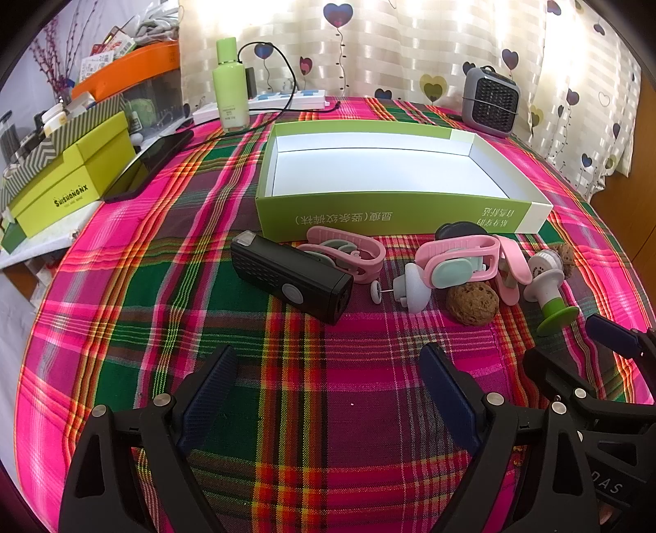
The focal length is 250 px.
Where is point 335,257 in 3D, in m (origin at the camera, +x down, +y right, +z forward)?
(-0.012, 0.004, 0.134)

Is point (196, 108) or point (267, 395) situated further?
point (196, 108)

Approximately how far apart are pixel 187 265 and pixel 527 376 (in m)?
0.22

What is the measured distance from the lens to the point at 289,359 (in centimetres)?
11.6

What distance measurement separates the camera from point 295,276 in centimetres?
11.5

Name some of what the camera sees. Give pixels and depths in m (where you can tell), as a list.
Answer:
- pale green bottle (230, 86): 0.256 m
- yellow-green closed box (69, 181)

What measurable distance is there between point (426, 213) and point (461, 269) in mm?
56

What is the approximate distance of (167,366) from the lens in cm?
11.0

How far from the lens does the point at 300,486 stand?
79mm

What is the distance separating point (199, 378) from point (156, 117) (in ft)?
1.89

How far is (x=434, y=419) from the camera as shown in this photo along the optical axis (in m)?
0.10

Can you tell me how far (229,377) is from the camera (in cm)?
9.9

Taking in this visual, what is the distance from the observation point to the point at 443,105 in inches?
18.37

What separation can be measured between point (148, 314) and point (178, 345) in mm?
35

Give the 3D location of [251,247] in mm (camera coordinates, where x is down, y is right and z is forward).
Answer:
(-17, -39, 125)

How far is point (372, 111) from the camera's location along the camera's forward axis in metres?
0.37

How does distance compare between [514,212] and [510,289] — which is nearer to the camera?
[510,289]

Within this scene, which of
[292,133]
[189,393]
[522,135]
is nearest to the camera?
[189,393]
